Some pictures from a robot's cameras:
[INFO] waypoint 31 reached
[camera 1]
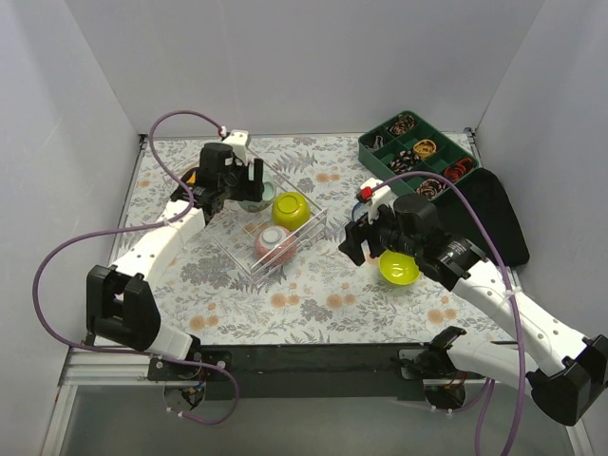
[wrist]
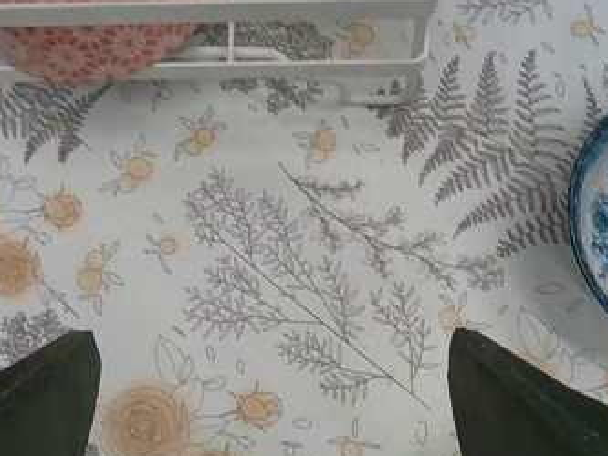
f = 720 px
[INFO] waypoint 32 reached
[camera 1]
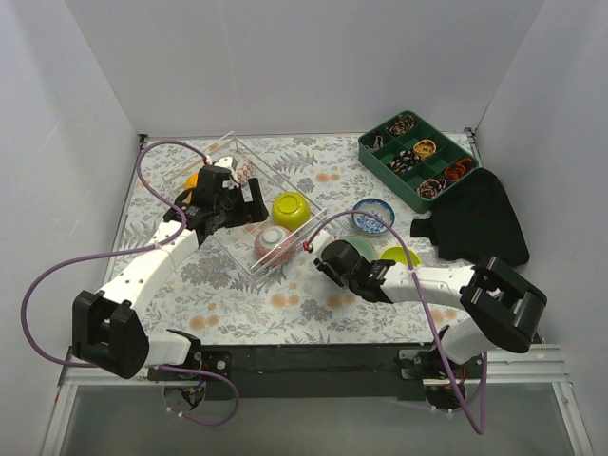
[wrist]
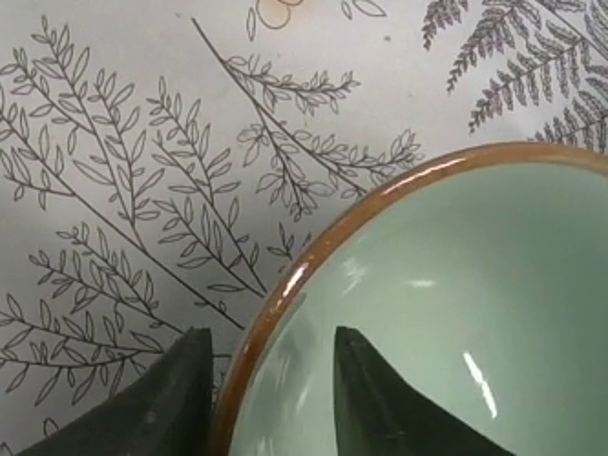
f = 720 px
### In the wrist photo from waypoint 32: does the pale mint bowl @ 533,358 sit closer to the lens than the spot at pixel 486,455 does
No.

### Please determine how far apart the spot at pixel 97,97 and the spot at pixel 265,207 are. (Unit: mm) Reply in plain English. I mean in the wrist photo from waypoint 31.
That's roughly 106 mm.

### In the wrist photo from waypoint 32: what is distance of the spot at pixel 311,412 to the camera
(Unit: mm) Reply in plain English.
About 164 mm from the camera.

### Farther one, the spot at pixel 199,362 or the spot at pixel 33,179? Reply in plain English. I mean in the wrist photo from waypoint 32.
The spot at pixel 33,179 sits farther back.

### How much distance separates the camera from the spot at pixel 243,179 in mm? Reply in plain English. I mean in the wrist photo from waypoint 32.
I'd estimate 171 mm.

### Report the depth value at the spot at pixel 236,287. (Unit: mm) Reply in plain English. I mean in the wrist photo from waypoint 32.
About 173 mm from the camera.

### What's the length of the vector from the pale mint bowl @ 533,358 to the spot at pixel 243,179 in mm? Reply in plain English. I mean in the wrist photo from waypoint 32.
Roughly 80 mm in a straight line.

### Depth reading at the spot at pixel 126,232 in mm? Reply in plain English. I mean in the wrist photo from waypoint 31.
About 354 mm.

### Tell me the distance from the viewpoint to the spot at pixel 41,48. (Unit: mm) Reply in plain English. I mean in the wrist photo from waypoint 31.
Maybe 291 mm.

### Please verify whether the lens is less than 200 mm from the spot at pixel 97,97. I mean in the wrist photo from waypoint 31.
No.

